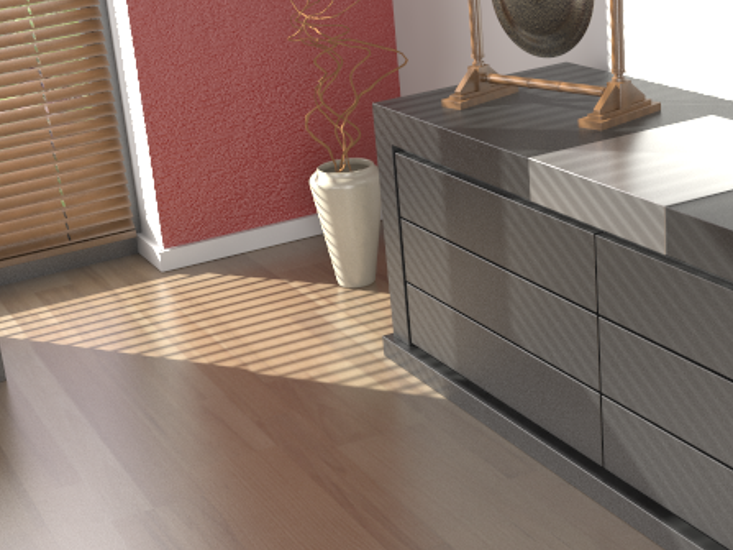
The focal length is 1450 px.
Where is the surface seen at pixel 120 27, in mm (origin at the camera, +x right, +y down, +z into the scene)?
(-691, -695, 4072)

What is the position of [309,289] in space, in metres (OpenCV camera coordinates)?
(-0.16, 0.04, 3.93)

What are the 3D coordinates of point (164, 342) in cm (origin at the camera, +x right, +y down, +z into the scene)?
(-51, 17, 366)

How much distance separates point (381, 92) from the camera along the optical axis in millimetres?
4373

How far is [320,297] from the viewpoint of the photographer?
12.7 ft

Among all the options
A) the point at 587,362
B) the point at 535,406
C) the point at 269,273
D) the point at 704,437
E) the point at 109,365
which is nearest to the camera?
the point at 704,437

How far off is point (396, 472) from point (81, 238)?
172 cm

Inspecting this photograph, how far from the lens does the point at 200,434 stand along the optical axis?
3125 millimetres

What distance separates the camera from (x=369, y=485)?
112 inches

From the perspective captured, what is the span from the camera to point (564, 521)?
8.66 ft

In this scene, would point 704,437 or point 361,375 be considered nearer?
point 704,437

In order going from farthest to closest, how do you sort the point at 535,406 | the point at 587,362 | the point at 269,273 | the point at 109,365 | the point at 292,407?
the point at 269,273
the point at 109,365
the point at 292,407
the point at 535,406
the point at 587,362

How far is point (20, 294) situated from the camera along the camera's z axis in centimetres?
413

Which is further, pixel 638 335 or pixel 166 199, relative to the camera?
pixel 166 199

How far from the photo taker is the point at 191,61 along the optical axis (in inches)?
161

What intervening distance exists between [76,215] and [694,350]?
7.69 ft

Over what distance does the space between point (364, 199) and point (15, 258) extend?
43.1 inches

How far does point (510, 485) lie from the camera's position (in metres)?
2.79

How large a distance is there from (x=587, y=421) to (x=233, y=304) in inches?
55.7

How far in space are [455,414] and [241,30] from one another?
152 centimetres

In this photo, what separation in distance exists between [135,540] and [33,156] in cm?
176

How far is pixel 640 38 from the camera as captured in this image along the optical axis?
326 cm

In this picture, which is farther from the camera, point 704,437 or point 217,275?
point 217,275
